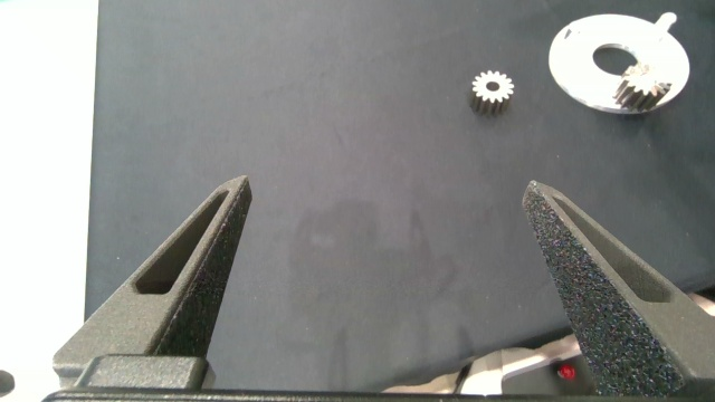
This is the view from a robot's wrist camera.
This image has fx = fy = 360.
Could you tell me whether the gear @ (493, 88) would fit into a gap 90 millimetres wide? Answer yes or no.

Yes

